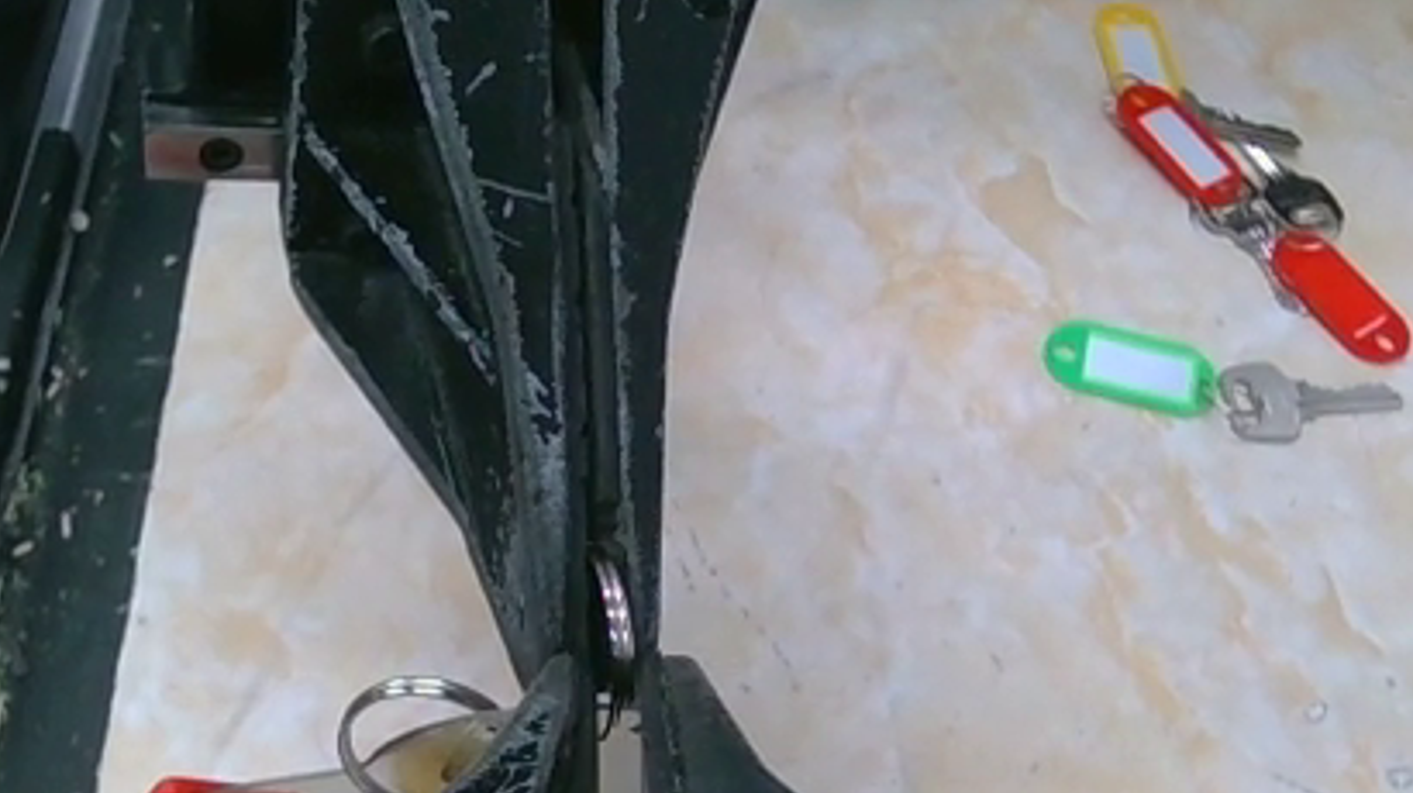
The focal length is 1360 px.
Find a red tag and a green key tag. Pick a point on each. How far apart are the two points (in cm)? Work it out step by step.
Red tag: at (1307, 267), depth ≈ 39.5 cm
Green key tag: at (1111, 363), depth ≈ 37.7 cm
Offset in the image plane ≈ 7.1 cm
Depth offset = 39.5 - 37.7 = 1.8 cm
Total distance = √(offset in the image plane² + depth offset²) = √(7.1² + 1.8²) = 7.3 cm
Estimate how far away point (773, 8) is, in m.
0.437
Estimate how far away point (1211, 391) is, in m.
0.374
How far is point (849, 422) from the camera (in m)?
0.363
